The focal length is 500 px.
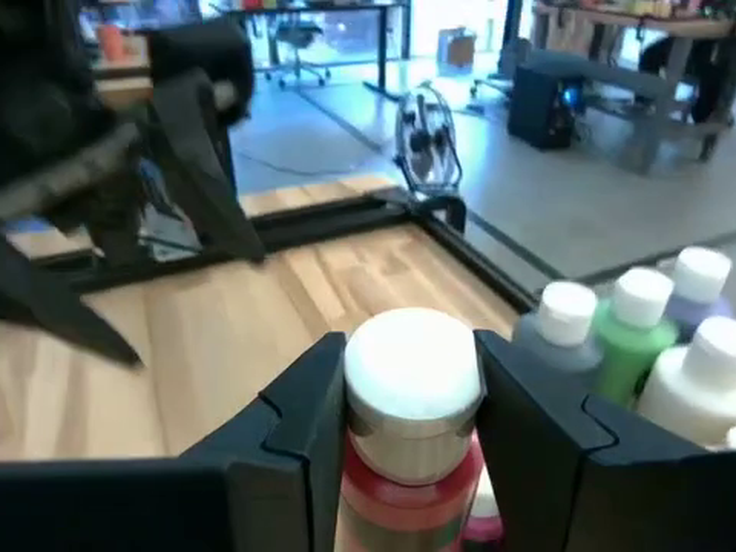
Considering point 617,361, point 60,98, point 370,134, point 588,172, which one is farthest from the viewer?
point 370,134

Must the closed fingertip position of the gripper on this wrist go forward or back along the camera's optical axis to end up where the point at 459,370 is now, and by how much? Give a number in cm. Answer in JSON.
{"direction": "back", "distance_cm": 2.3}

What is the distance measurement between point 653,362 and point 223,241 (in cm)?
23.2

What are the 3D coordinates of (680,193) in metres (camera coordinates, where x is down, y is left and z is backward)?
(-0.458, -1.738, -2.726)

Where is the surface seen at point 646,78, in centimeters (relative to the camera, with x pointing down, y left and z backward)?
(-113.8, -160.7, -281.7)

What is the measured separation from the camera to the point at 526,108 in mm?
3309

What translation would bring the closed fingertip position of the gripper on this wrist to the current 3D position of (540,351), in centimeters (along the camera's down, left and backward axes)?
(2.3, -8.0, -15.4)

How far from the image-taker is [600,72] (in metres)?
3.039

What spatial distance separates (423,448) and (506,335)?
16.50 inches

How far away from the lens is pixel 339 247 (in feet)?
2.043

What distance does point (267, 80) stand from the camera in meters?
4.722

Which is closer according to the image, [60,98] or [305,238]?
[60,98]

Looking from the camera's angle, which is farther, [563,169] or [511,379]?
[563,169]

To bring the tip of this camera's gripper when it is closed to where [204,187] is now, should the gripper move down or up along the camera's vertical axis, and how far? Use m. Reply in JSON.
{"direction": "up", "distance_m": 0.051}

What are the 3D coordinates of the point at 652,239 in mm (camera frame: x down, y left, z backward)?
(-170, -1332, -2301)

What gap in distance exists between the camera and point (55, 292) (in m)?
0.158

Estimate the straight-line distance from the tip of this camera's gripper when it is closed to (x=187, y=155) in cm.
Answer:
13.0

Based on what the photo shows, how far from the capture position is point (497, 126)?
375.4 centimetres

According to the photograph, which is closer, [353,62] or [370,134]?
[370,134]

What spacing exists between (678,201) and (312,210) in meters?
2.674

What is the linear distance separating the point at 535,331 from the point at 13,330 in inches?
19.46

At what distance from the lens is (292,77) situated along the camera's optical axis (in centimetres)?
489.0

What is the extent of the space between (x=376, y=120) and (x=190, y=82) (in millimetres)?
3673

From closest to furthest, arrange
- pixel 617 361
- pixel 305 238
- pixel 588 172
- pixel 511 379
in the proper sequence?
pixel 511 379 < pixel 617 361 < pixel 305 238 < pixel 588 172

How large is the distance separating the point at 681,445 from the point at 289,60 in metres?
5.125

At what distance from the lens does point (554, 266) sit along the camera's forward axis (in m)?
2.110

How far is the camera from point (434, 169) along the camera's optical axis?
2.511 meters
